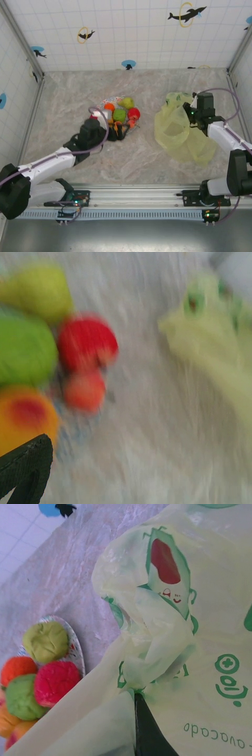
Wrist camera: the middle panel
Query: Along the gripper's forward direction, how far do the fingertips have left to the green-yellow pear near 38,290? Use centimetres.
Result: 16.5 centimetres
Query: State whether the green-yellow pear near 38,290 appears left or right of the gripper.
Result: Left
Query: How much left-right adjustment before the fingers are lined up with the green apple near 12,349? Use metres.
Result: 0.113 metres to the left
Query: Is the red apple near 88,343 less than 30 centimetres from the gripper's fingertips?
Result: Yes
